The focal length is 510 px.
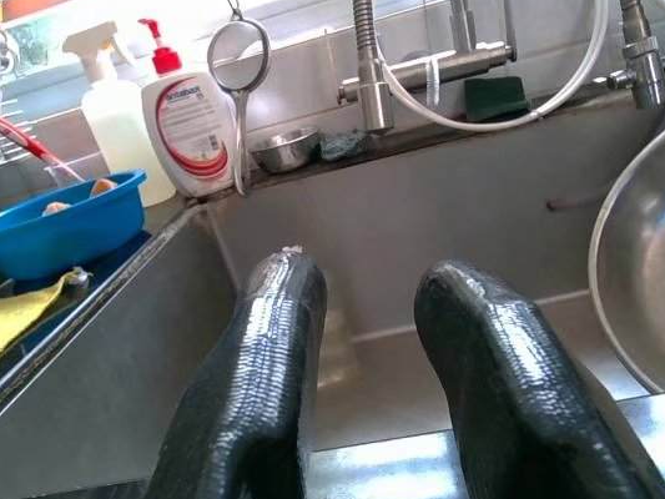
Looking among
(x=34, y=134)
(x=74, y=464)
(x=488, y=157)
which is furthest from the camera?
(x=34, y=134)

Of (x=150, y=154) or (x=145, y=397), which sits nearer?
(x=145, y=397)

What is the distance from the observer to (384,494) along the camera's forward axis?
11.4 cm

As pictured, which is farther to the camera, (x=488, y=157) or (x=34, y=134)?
(x=34, y=134)

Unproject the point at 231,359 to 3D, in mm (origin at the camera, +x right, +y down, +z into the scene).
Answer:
(-13, 14, 64)

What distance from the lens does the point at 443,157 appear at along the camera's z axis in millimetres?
526

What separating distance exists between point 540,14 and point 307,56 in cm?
24.3

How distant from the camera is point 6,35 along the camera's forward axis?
56.8cm

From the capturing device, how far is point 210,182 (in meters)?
0.550

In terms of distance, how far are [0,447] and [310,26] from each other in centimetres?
51.9

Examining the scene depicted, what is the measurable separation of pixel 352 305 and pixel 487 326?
53.2 cm

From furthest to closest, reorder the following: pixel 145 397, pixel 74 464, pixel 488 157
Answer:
pixel 488 157
pixel 145 397
pixel 74 464

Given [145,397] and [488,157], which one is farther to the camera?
[488,157]

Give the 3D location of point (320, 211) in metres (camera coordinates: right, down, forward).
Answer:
(-0.014, -0.042, 0.557)

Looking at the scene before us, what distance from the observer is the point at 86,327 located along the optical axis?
33.3cm

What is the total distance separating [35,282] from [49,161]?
0.678ft

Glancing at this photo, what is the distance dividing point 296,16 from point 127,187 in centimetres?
30.7

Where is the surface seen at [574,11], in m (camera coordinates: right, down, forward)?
(0.246, -0.242, 0.503)

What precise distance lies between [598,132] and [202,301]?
17.11 inches

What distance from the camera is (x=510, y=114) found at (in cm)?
50.2

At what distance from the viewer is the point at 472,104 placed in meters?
0.536

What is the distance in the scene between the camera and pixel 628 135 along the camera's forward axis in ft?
1.649

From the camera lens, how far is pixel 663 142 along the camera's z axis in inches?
9.57
